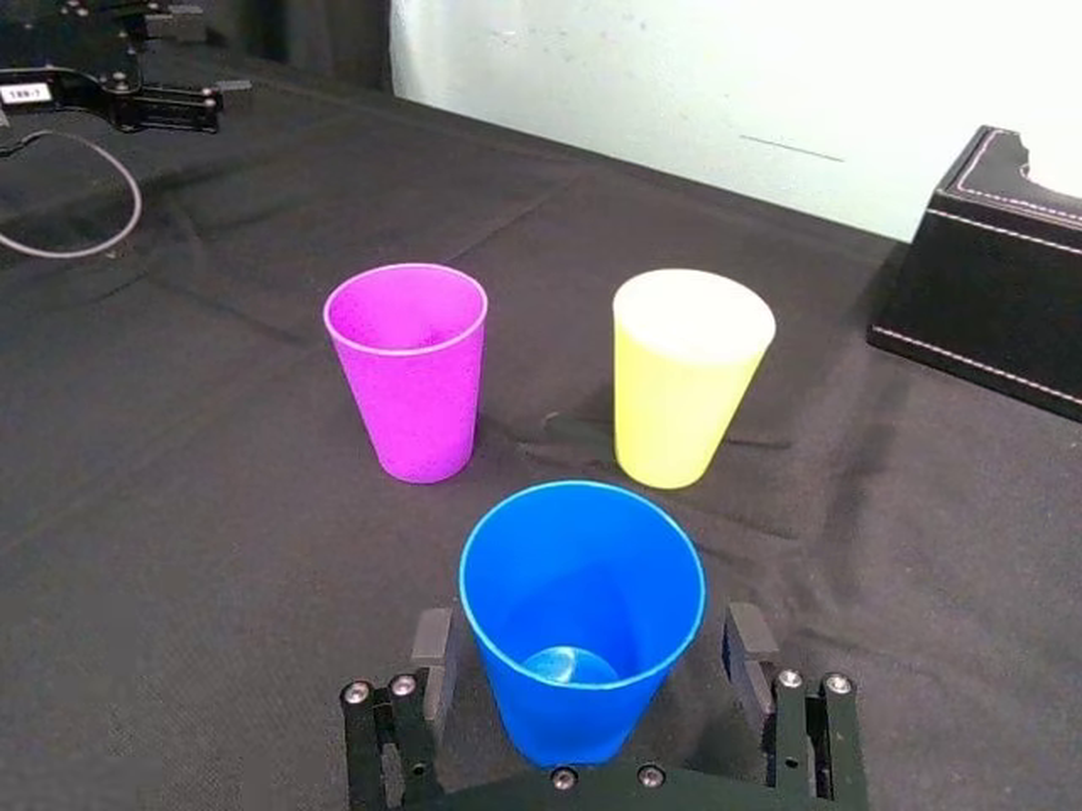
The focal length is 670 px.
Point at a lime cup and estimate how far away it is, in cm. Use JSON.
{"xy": [688, 377], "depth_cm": 24.7}
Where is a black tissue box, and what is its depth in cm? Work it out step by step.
Location: (1001, 272)
Edges: (971, 380), (1044, 186)
Size in the image = √((1044 - 971)² + (380 - 186)²) = 207 px
Real size ≈ 10.3 cm
Depth = focal length × real size / size in the image = 670 × 10.3 / 207 = 33.3 cm
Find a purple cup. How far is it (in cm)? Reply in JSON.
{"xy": [408, 394], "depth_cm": 25.4}
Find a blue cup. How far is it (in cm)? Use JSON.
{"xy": [579, 620], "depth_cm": 23.4}
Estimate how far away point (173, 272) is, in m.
0.43
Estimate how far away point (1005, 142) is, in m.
0.38
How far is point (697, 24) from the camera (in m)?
0.73
